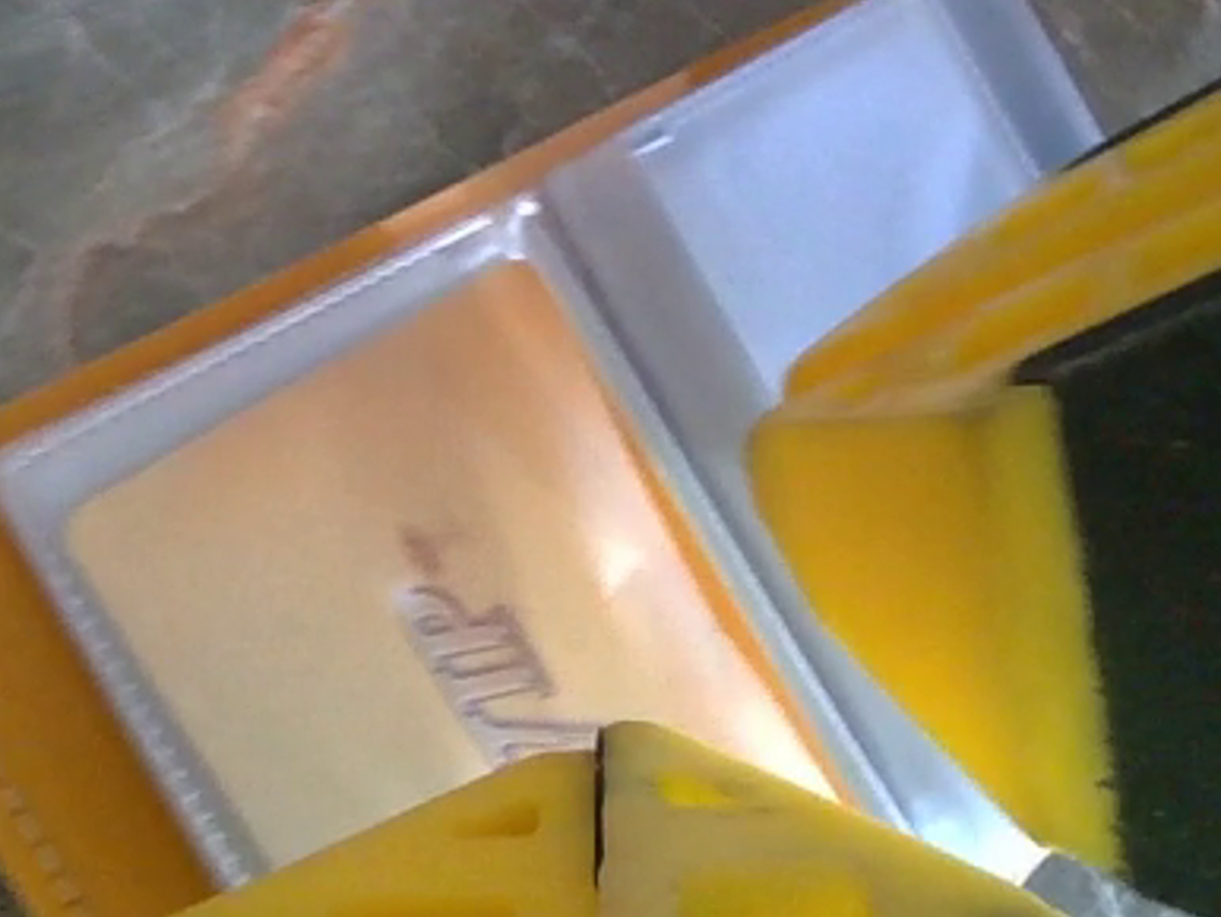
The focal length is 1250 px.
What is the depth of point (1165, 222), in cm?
8.7
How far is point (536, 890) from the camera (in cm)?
6.9
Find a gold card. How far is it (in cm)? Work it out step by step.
Pixel: (419, 570)
Endpoints: (215, 778), (679, 517)
Apparent size = √((679 - 215)² + (778 - 517)²) = 532 px
Physical size ≈ 5.3 cm
Distance = focal length · physical size / apparent size = 1250 · 5.3 / 532 = 12.5 cm
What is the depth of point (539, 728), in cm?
12.5
